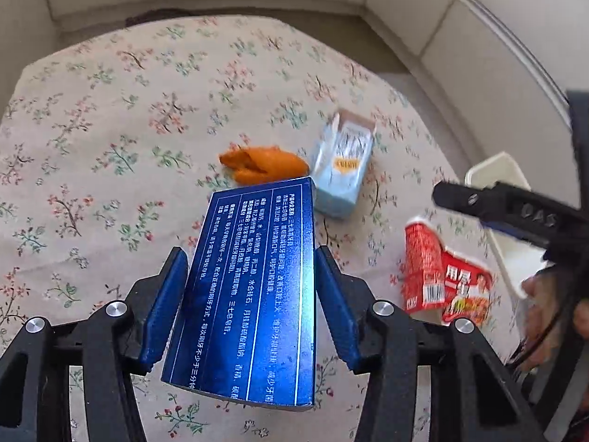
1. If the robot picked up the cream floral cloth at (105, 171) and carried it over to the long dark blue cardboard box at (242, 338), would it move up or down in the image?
Down
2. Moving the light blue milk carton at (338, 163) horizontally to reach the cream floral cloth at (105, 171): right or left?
Left
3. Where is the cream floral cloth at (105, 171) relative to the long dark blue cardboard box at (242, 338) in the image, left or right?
Left
